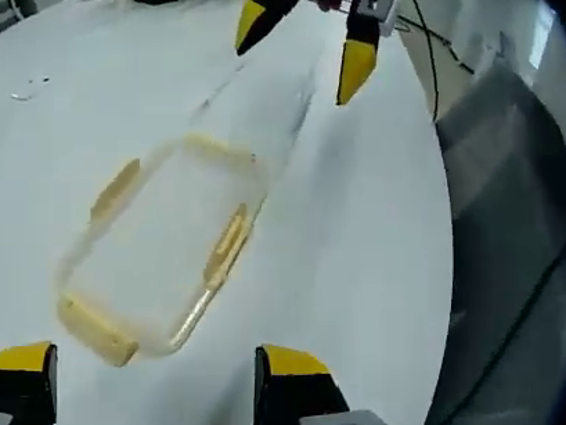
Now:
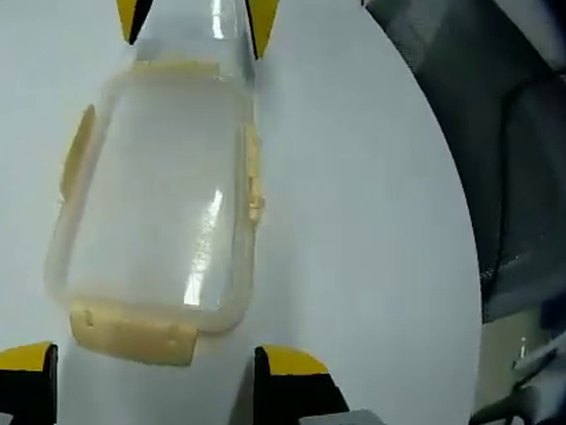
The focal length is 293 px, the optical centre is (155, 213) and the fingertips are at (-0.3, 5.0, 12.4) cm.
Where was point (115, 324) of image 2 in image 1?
[84, 314]
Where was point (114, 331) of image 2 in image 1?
[81, 320]
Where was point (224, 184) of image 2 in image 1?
[205, 253]
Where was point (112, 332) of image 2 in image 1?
[80, 321]
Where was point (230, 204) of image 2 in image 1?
[202, 269]
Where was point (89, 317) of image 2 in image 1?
[69, 304]
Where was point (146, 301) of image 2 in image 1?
[114, 311]
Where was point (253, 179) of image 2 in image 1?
[225, 256]
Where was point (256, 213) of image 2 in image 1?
[217, 282]
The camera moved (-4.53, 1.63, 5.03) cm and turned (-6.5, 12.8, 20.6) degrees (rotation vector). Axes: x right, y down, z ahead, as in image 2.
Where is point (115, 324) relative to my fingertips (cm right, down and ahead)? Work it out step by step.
Same point in image 1: (84, 314)
Lens distortion: small
Corrected for the turn = (84, 314) rotated by (6.5, -12.8, -20.6) degrees = (52, 315)
Shift in x = 52 - 115 = -63 px
Pixels from centre = 52 - 155 = -103 px
Depth = (focal length * move right - pixels from centre * move ahead) / shift = (293 * (-4.53) - (-103) * 5.03) / (-63) = (-1327.29 - (-518.09)) / (-63) = -809.2 / (-63) = 12.8 cm
Right of the camera: about -1.9 cm
Down from the camera: about 5.2 cm
From the fingertips = (right, down, depth) - fingertips = (-1.9, 5.2, 12.8) - (-0.3, 5.0, 12.4) = (-1.6, 0.2, 0.4) cm
Would the fingertips close on that exact spot? yes
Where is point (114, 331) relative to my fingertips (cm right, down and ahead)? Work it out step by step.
Same point in image 1: (81, 320)
Lens distortion: small
Corrected for the turn = (81, 320) rotated by (6.5, -12.8, -20.6) degrees = (51, 321)
Shift in x = 51 - 114 = -63 px
Pixels from centre = 51 - 155 = -104 px
Depth = (focal length * move right - pixels from centre * move ahead) / shift = (293 * (-4.53) - (-104) * 5.03) / (-63) = (-1327.29 - (-523.12)) / (-63) = -804.17 / (-63) = 12.8 cm
Right of the camera: about -1.9 cm
Down from the camera: about 5.5 cm
From the fingertips = (right, down, depth) - fingertips = (-1.9, 5.5, 12.8) - (-0.3, 5.0, 12.4) = (-1.6, 0.5, 0.4) cm
Would the fingertips close on that exact spot? yes
